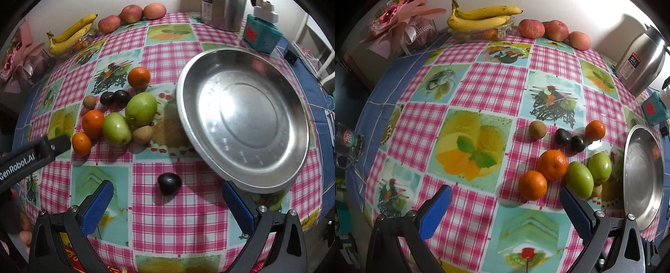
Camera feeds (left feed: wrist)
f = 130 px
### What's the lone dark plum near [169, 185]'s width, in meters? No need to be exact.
0.03 m

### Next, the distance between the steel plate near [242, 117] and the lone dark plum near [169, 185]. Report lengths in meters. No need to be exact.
0.14 m

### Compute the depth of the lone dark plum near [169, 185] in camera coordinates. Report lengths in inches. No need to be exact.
5 in

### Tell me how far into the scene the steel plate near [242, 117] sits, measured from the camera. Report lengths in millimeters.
165 mm

